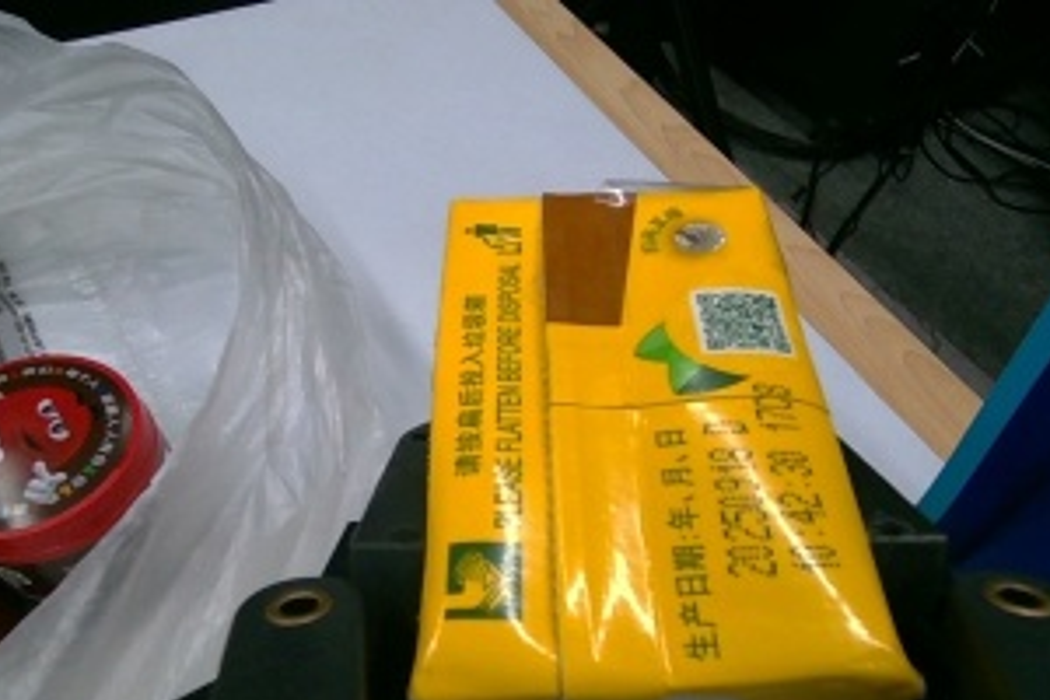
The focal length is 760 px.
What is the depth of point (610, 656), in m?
0.064
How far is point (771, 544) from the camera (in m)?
0.068
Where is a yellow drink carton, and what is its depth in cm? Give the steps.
Location: (652, 509)
Edge pixels: (428, 512), (859, 512)
Apparent span = 859 − 428 = 431 px
Actual span ≈ 4.0 cm
Depth = focal length × actual span ÷ apparent span = 760 × 4.0 ÷ 431 = 7.1 cm
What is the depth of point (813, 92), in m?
1.539
